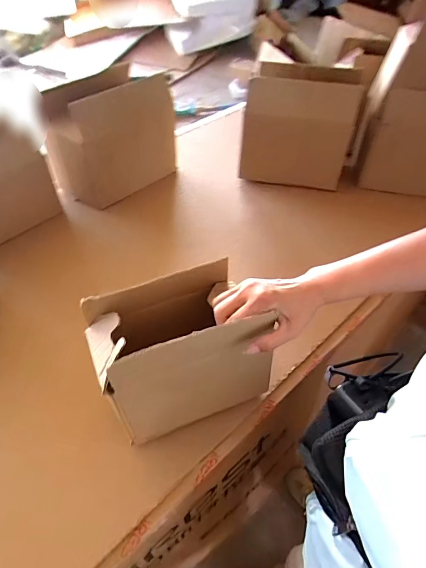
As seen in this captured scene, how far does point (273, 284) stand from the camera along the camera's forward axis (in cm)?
41.9

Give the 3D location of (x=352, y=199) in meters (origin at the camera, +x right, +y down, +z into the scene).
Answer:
(0.336, -0.204, 0.895)

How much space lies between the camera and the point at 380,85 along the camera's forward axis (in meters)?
0.72

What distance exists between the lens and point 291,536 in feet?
3.54

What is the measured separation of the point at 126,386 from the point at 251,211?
569 mm

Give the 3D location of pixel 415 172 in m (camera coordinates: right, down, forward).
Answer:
(0.475, -0.261, 0.874)

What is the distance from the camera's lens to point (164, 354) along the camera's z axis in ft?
1.25

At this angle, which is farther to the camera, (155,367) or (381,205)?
(381,205)

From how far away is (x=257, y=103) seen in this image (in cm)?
72.6

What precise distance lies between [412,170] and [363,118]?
7.59 inches

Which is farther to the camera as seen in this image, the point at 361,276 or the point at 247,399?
the point at 247,399

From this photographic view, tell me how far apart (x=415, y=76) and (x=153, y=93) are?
51.8 centimetres

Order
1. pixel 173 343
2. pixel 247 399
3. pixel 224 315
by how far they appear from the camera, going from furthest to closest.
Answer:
pixel 247 399 > pixel 224 315 > pixel 173 343

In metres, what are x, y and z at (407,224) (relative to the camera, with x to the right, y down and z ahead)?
(0.499, -0.152, 0.957)

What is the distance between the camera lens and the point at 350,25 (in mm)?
1040

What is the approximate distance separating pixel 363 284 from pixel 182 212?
512 millimetres

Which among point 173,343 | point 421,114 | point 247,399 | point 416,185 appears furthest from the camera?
point 416,185

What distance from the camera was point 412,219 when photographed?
3.113 feet

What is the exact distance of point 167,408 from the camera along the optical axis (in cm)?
46.1

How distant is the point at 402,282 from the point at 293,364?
0.21 meters

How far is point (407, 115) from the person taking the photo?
77.6 cm

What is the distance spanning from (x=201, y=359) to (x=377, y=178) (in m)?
0.69
